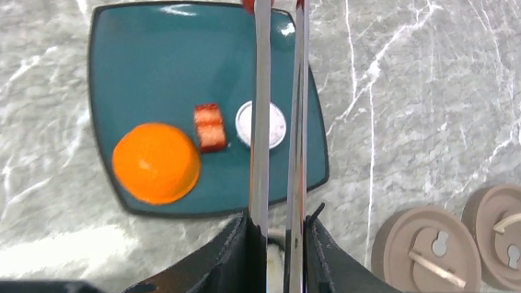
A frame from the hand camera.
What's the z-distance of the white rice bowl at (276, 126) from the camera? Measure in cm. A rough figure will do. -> 30
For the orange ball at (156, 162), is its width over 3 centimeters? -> Yep
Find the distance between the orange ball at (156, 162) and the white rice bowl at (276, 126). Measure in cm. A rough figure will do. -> 10
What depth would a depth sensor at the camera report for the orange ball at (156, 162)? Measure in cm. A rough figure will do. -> 25
